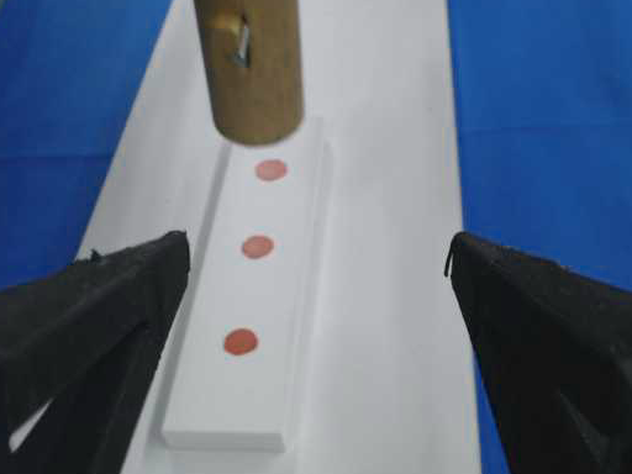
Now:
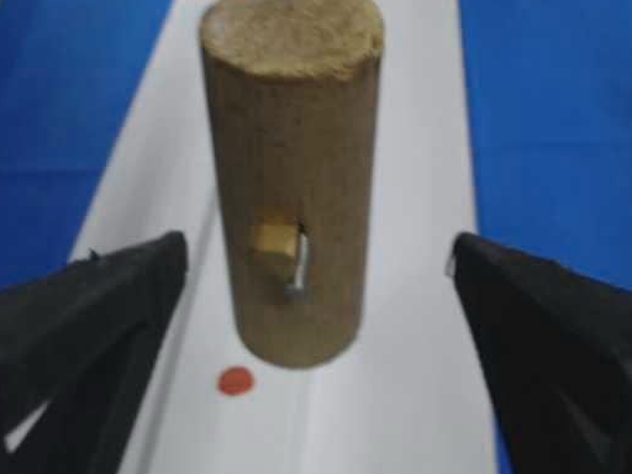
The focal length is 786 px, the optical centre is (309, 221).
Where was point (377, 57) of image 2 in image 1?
moved
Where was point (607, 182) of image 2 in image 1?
[584, 160]
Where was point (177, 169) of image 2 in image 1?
[180, 151]
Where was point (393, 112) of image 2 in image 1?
[384, 97]
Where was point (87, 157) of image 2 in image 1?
[95, 140]
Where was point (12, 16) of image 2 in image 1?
[20, 7]
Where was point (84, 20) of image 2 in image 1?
[89, 11]
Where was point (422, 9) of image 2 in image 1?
[412, 0]
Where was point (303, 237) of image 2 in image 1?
moved
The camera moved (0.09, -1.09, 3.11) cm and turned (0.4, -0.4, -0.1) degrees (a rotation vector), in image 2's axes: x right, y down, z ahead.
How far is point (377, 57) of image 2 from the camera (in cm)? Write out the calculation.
Match in image 1: it moved, so can't triangulate
Estimated depth ≈ 16.7 cm
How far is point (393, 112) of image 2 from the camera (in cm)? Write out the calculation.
Match in image 1: (384, 97)
Lens distortion: small
With the camera's turn undone = (384, 97) rotated by (-0.4, 0.4, 0.1) degrees = (390, 103)
Shift in y = 103 - 112 = -9 px, too small to triangulate
Estimated depth ≈ 50.7 cm
